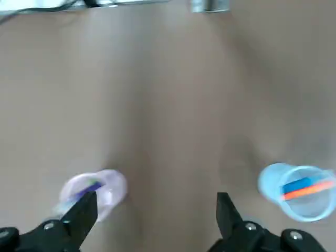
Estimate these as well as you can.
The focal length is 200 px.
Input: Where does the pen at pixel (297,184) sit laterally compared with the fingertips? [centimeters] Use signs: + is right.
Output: 25.4
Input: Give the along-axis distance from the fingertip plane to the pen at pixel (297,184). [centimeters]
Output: 23.1
